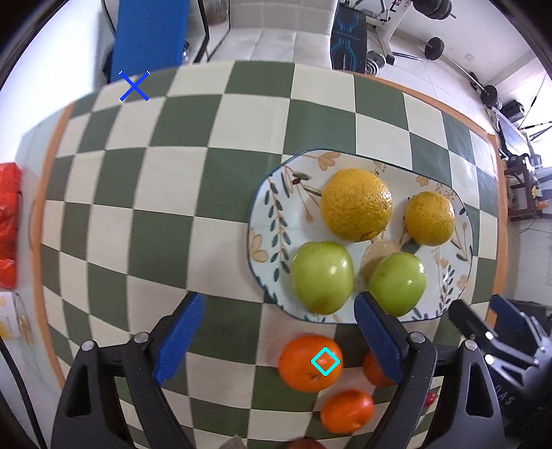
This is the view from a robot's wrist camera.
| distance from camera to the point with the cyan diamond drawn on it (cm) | 15.8 |
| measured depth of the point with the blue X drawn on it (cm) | 20.2 |
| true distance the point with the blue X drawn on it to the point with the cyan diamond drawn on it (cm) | 42.3 |
